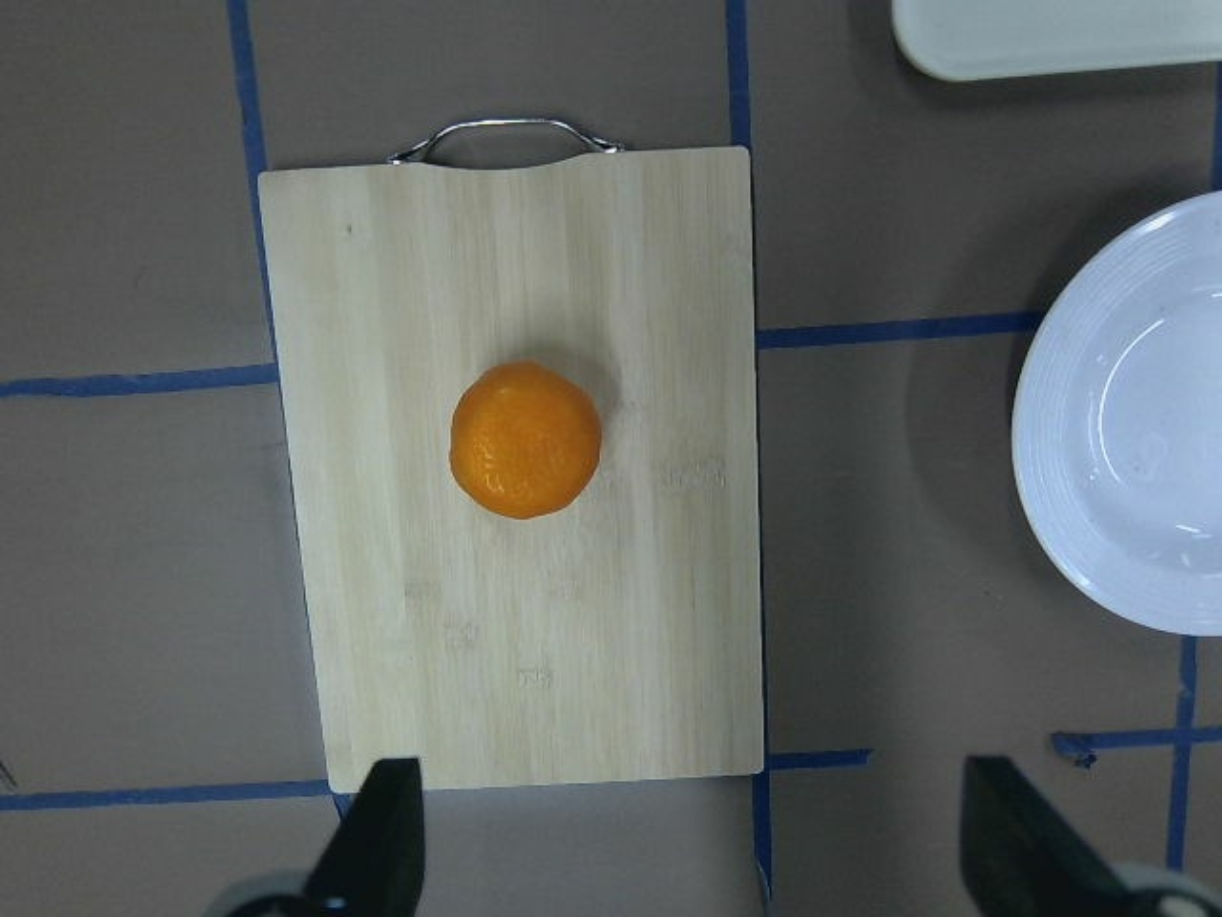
Q: Estimate the orange's real width, not how big it looks in the image. Use centimeters. Reply in plain English.
A: Roughly 6.9cm.
